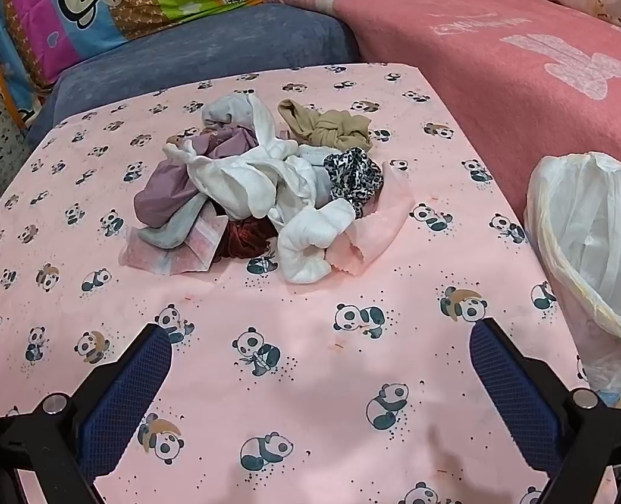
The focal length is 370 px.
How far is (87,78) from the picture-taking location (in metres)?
0.66

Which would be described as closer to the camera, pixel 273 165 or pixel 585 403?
pixel 585 403

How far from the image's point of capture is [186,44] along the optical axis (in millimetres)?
739

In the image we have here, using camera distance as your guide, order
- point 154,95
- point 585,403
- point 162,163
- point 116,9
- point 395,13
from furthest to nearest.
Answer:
1. point 116,9
2. point 395,13
3. point 154,95
4. point 162,163
5. point 585,403

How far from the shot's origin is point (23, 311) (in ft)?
0.90

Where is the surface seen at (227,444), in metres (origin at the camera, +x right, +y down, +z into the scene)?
(-0.052, 0.120, 0.201)

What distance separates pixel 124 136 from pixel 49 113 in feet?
1.83

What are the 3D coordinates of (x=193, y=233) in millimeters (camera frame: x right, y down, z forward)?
(-91, -13, 273)

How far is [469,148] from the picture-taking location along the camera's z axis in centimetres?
35.8

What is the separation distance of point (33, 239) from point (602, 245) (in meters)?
0.70

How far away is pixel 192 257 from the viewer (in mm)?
276

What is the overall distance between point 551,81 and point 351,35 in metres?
0.53

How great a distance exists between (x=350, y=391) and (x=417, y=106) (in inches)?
13.96

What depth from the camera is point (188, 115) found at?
0.46 metres

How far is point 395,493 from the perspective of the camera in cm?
17.2

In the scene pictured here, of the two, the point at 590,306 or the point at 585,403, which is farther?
the point at 590,306

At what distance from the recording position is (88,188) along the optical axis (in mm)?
382

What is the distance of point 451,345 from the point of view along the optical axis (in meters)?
0.23

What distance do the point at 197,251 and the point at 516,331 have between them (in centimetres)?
24.0

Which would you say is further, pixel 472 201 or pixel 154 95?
pixel 154 95

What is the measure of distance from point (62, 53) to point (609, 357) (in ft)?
3.95

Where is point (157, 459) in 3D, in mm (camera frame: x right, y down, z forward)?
(-98, 136, 194)

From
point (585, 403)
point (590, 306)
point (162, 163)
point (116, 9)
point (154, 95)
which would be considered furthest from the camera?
point (116, 9)
